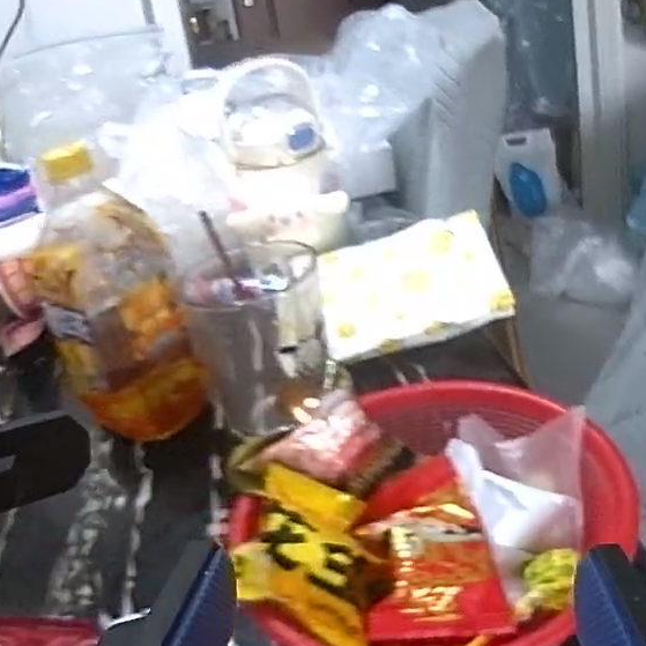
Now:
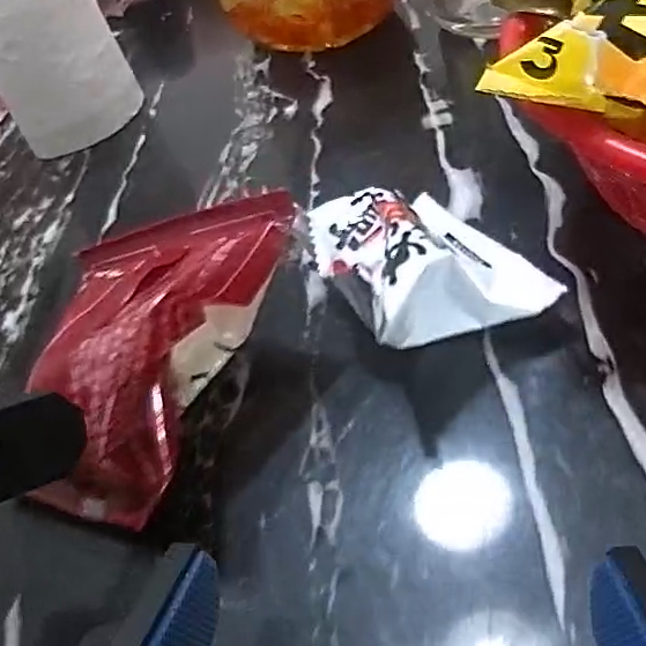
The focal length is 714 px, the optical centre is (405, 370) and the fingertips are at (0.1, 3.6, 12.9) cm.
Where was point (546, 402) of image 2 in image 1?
out of view
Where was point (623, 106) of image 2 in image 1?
[281, 604]
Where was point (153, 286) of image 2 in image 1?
out of view
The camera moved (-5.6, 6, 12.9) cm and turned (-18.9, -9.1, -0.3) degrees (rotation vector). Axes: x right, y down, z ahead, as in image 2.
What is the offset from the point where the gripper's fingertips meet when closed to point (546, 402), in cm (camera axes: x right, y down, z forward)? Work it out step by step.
Same point in image 1: out of view, so can't triangulate
Depth by eye ≈ 18.6 cm
Right of the camera = (x − centre x) × depth / focal length = (546 − 405) × 18.6 / 714 = 3.7 cm
Down from the camera = (y − centre y) × depth / focal length = (402 − 370) × 18.6 / 714 = 0.8 cm
From the fingertips = (right, down, depth) − fingertips = (3.7, 0.8, 18.6) − (0.1, 3.6, 12.9) = (3.6, -2.8, 5.7) cm
Between the fingers? no
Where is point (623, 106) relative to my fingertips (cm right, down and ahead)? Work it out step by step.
Same point in image 1: (281, 604)
Lens distortion: too large to triangulate
Depth by eye ≈ 15.3 cm
Right of the camera ≈ 5.1 cm
Down from the camera ≈ -6.2 cm
From the fingertips = (right, down, depth) − fingertips = (5.1, -6.2, 15.3) − (0.1, 3.6, 12.9) = (5.0, -9.8, 2.4) cm
Between the fingers? no
